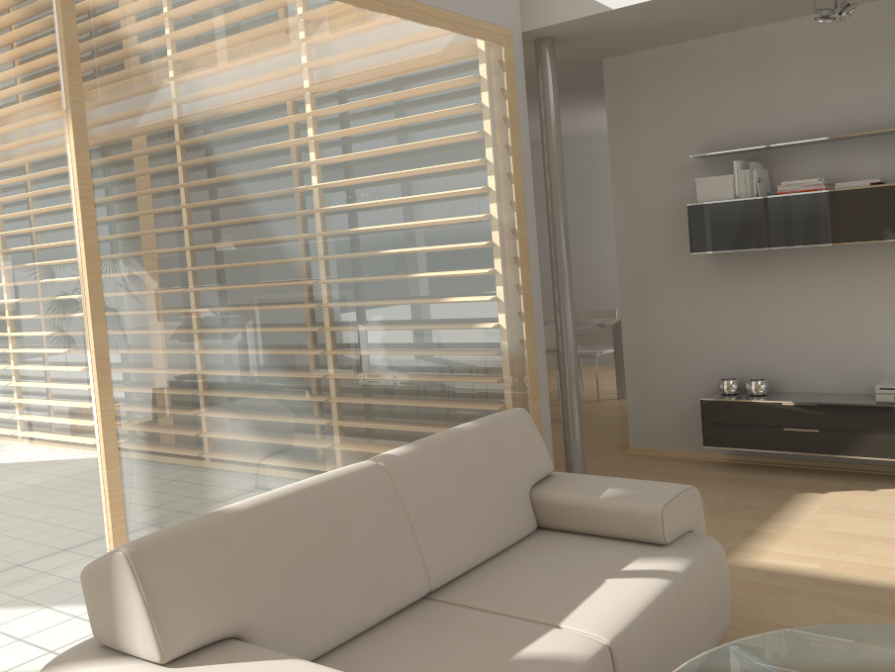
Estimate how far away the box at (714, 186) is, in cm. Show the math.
Edges: (696, 190), (734, 186)
True size ≈ 23.6 cm
Size in the image = √((734 - 696)² + (190 - 186)²) = 38 px
Focal length ≈ 880 px
Depth = focal length · true size / size in the image = 880 · 23.6 / 38 = 546.5 cm
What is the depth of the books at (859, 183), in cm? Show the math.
Edges: (834, 186), (884, 181)
True size ≈ 28.3 cm
Size in the image = √((884 - 834)² + (186 - 181)²) = 50 px
Depth = focal length · true size / size in the image = 880 · 28.3 / 50 = 498.1 cm
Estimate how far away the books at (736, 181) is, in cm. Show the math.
Edges: (735, 160), (737, 198)
True size ≈ 23.3 cm
Size in the image = √((737 - 735)² + (198 - 160)²) = 38 px
Depth = focal length · true size / size in the image = 880 · 23.3 / 38 = 539.6 cm
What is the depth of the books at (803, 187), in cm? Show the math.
Edges: (777, 188), (830, 185)
True size ≈ 31.0 cm
Size in the image = √((830 - 777)² + (188 - 185)²) = 53 px
Depth = focal length · true size / size in the image = 880 · 31.0 / 53 = 514.7 cm
